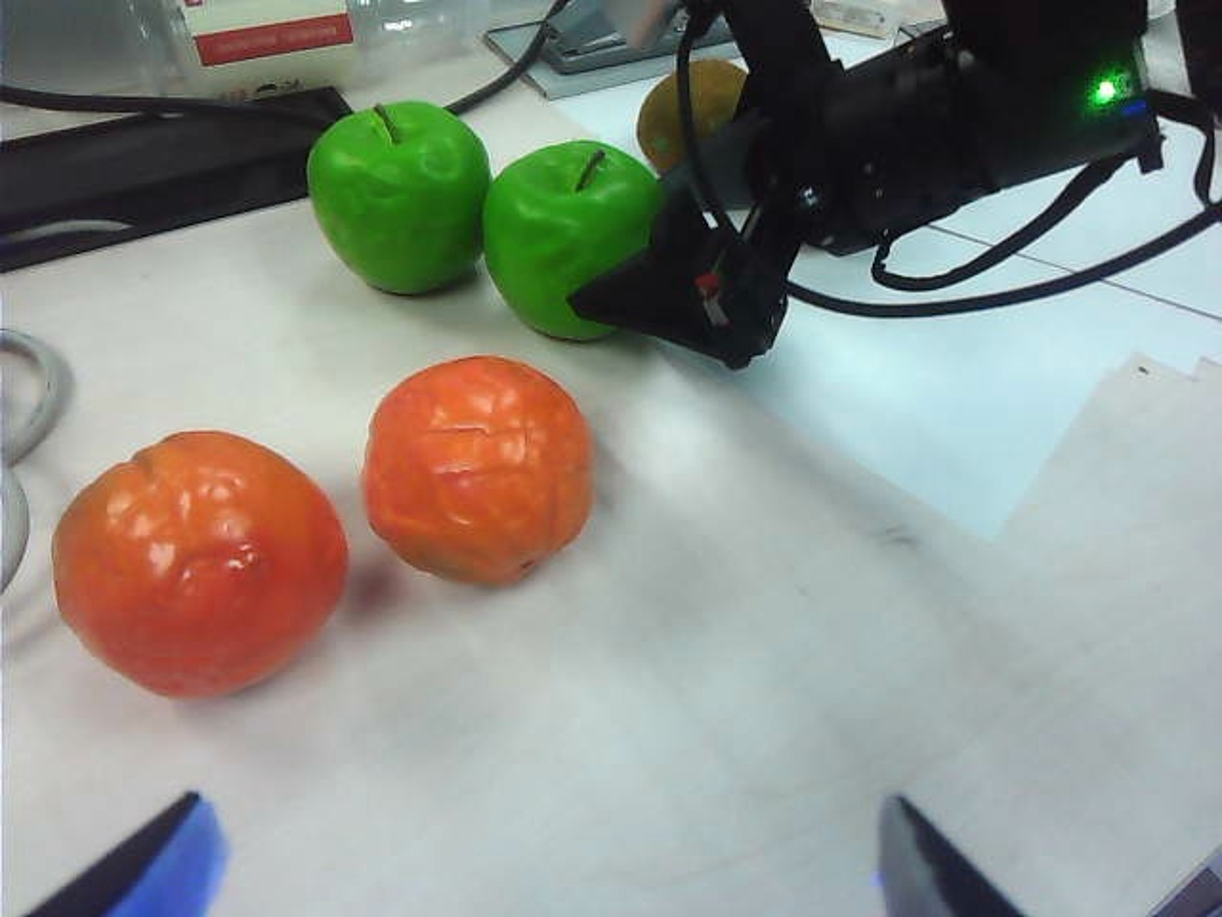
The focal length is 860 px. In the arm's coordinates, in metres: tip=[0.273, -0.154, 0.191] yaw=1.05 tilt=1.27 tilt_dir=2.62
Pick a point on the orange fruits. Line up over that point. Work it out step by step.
Orange fruits: at (201, 558)
Where the gripper would land: below the picture
Gap right in the picture ≈ -0.101 m
Gap up in the picture ≈ 0.099 m
Picture right, in the arm's axes = (cos(yaw), sin(yaw)) = (cos(1.05), sin(1.05)) = (0.498, 0.867)
Picture up, in the arm's axes = (-sin(yaw), cos(yaw)) = (-0.867, 0.498)
Move = gap right × picture right + gap up × picture up = -0.101 × (0.498, 0.867) + 0.099 × (-0.867, 0.498) = (-0.136, -0.038) m
Target = tip + move = (0.273, -0.154) + (-0.136, -0.038) = (0.137, -0.192) m
Distance to move = √((-0.136)² + (-0.038)²) = 0.141 m
Lined up before moving (within 0.02 m)? 0.141 ≥ 0.02, so no
